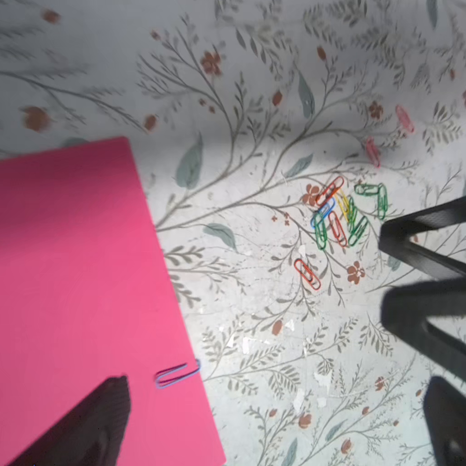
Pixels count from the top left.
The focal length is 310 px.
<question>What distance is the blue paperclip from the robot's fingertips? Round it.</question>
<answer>Close to 12 cm.</answer>
